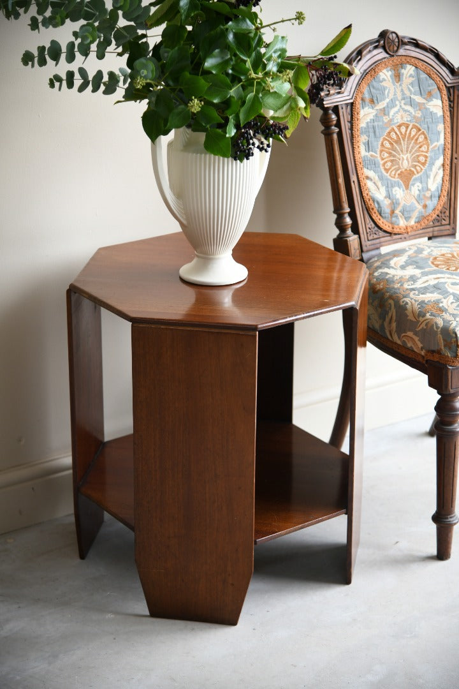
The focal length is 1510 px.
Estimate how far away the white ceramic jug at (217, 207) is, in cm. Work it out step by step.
Edge pixels: (203, 134), (203, 285)
Actual size ≈ 25.4 cm
Size in pixels = 285 - 134 = 151 px
Distance = focal length * actual size / size in pixels = 1510 * 25.4 / 151 = 254.0 cm
